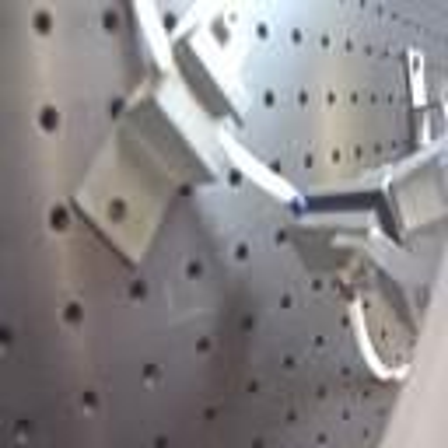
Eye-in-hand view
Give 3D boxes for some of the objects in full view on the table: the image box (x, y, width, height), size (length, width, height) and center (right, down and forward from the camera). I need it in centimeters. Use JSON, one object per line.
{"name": "metal angle bracket", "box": [175, 21, 77, 101], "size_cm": [3.5, 2.7, 3.0], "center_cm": [-0.3, -4.2, 13.6]}
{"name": "metal angle bracket", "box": [74, 70, 150, 196], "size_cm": [4.7, 3.1, 2.9], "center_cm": [-2.3, -1.5, 12.2]}

